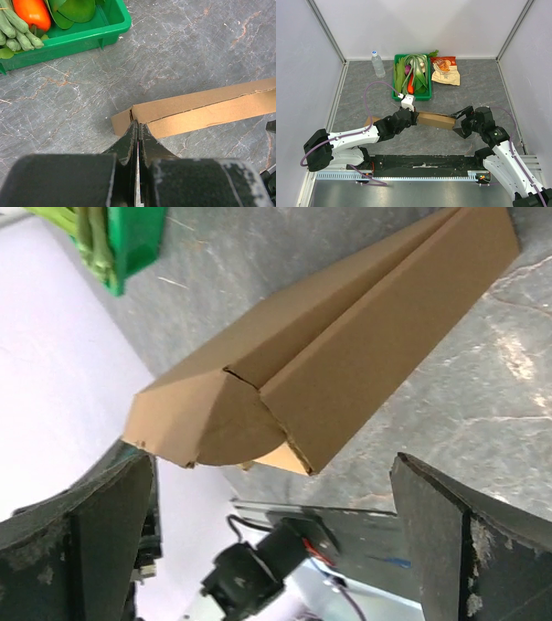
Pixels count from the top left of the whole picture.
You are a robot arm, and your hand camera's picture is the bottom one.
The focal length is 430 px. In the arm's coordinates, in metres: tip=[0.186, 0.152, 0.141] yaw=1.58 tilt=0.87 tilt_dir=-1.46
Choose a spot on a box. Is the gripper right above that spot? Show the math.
Box: at (367, 334)
Going straight down, the gripper lands at: (487, 298)
Offset right in the picture ~ -0.002 m
Offset up in the picture ~ 0.033 m, ignoring height (the point only appears below the landing spot because of the viewpoint)
Picture right, in the arm's axes = (cos(yaw), sin(yaw)) = (cos(1.58), sin(1.58)) = (-0.009, 1.000)
Picture up, in the arm's axes = (-sin(yaw), cos(yaw)) = (-1.000, -0.009)
Move = offset right * picture right + offset up * picture up = -0.002 * (-0.009, 1.000) + 0.033 * (-1.000, -0.009) = (-0.033, -0.002) m
Target = tip + move = (0.186, 0.152) + (-0.033, -0.002) = (0.153, 0.150) m
Distance to move = sqrt((-0.033)**2 + (-0.002)**2) = 0.033 m
Lined up (within 0.02 m)? 0.033 >= 0.02, so no
